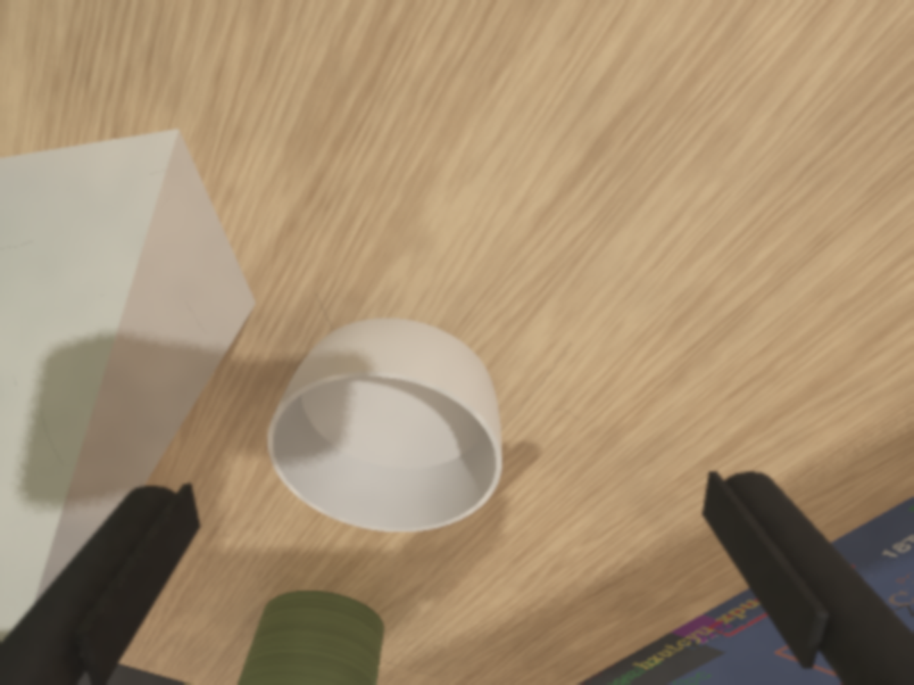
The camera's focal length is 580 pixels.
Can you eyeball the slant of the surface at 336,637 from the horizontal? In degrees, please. 89°
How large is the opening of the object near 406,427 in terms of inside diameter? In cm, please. 7 cm
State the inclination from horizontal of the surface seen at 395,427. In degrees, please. 0°
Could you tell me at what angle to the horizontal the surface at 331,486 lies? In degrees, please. 88°
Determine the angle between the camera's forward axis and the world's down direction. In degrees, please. 37°
